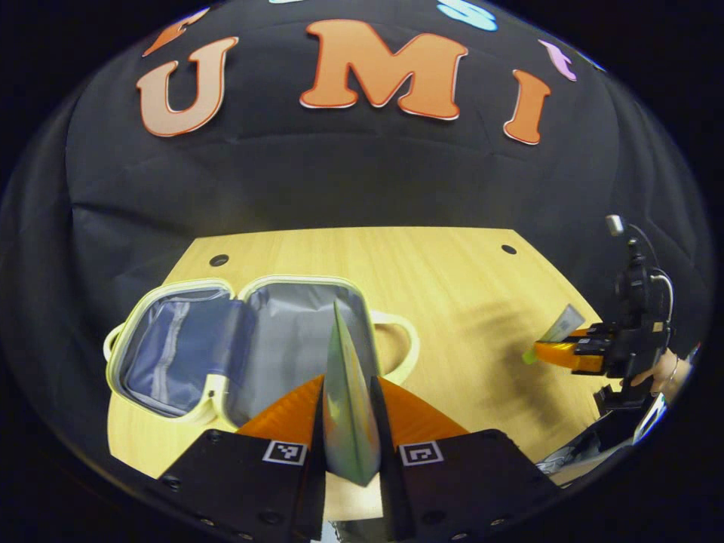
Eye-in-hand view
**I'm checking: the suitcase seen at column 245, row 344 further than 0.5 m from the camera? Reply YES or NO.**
NO

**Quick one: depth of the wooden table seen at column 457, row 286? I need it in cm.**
It's roughly 52 cm from the lens.

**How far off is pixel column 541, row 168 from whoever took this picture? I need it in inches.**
The camera is 23 in from pixel column 541, row 168.

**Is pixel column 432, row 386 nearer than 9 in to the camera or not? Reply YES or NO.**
NO

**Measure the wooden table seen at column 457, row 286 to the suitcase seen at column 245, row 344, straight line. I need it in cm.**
45 cm or so.

